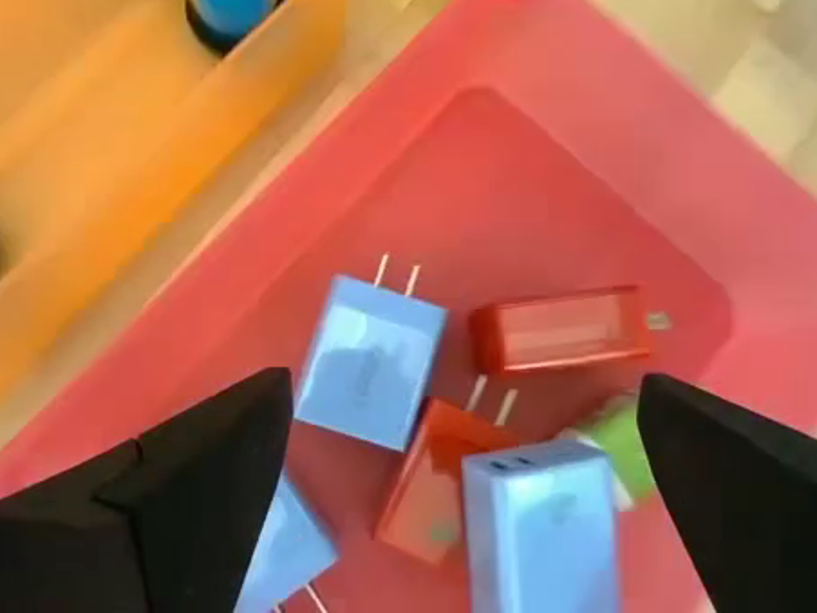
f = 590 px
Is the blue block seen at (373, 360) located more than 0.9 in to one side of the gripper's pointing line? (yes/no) yes
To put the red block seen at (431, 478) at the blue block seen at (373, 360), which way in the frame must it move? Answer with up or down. up
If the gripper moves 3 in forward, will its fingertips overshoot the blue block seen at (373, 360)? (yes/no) no
